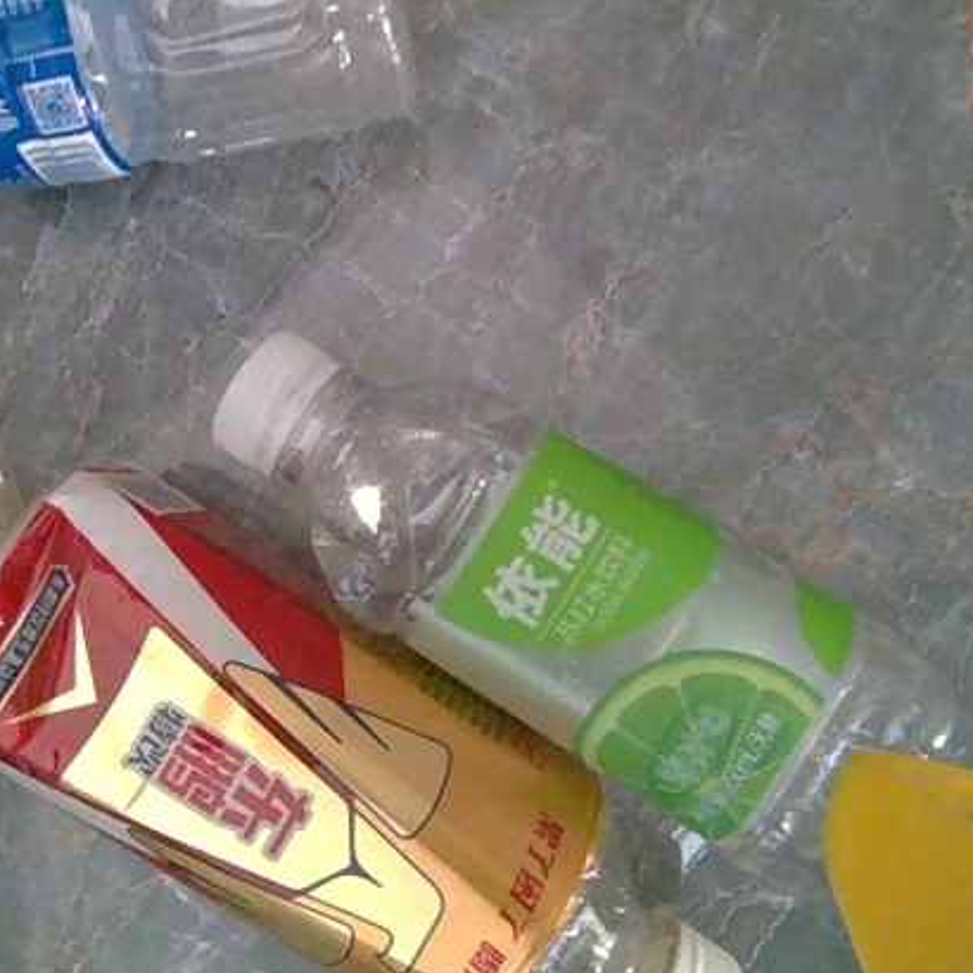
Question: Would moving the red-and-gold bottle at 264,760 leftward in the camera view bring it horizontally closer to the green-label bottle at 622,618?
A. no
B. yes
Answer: A

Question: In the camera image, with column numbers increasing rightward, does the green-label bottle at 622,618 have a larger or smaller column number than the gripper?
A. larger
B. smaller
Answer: A

